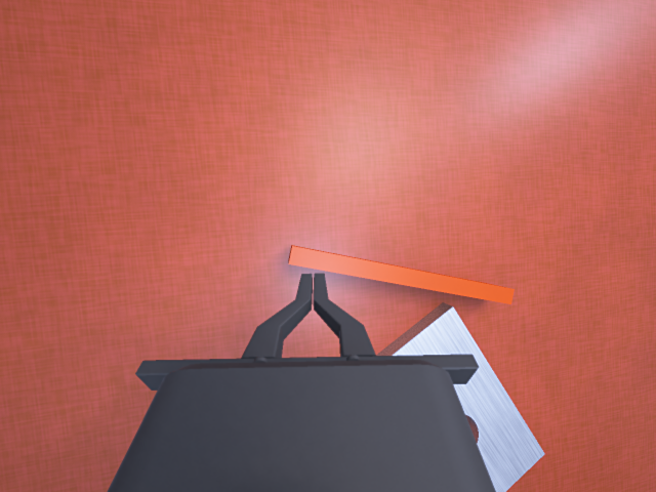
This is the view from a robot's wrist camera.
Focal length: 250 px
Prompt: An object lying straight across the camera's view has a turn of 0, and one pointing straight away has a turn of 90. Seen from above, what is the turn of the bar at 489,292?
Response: ~11 degrees

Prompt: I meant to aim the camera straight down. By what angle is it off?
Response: ~10 degrees

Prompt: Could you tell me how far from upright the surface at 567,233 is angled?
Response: ~90 degrees

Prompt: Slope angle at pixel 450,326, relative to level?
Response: ~0 degrees

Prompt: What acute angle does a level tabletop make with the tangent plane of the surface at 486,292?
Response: ~0 degrees

